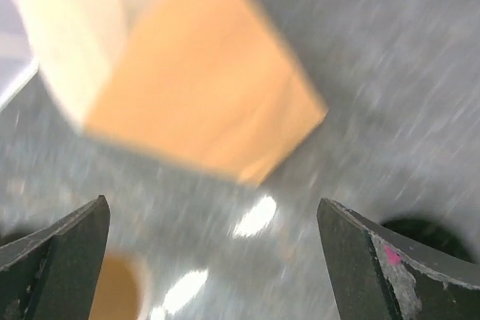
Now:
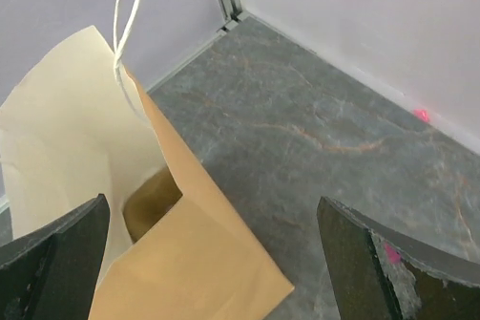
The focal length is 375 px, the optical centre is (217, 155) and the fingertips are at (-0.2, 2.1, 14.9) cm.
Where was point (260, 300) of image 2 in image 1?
[292, 122]
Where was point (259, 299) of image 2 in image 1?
[291, 118]
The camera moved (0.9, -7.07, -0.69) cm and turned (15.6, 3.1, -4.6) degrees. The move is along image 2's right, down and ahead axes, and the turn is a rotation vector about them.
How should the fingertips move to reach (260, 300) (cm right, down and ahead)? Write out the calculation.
Same point in image 1: (292, 122)
Lens distortion: small
Without the rotation = (292, 122) rotated by (-15.6, -3.1, 4.6) degrees = (270, 230)
Shift in y = 230 − 300 = -70 px
Pixels from centre = 230 − 155 = 75 px
Depth = (focal length × move down − pixels from centre × move ahead) ÷ shift = (375 × (-7.07) − 75 × (-0.69)) ÷ (-70) = (-2651.25 − (-51.75)) ÷ (-70) = -2599.5 ÷ (-70) = 37.1 cm
Right of the camera = (x − centre x) × depth ÷ focal length = (260 − 217) × 37.1 ÷ 375 = 4.3 cm
Down from the camera = (y − centre y) × depth ÷ focal length = (300 − 155) × 37.1 ÷ 375 = 14.3 cm
From the fingertips = (right, down, depth) − fingertips = (4.3, 14.3, 37.1) − (-0.2, 2.1, 14.9) = (4.5, 12.2, 22.2) cm
Would the fingertips close on that exact spot? no
